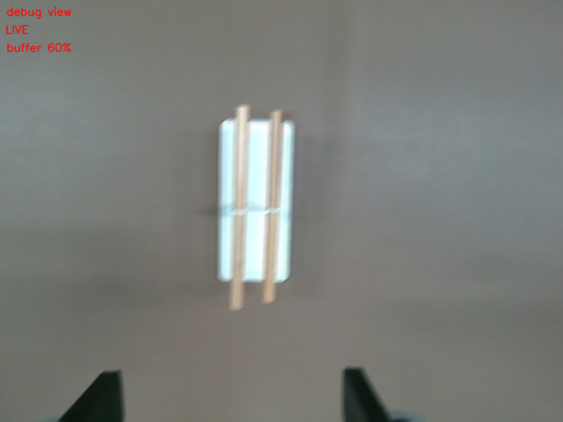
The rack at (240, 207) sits 29 cm from the gripper's fingertips.
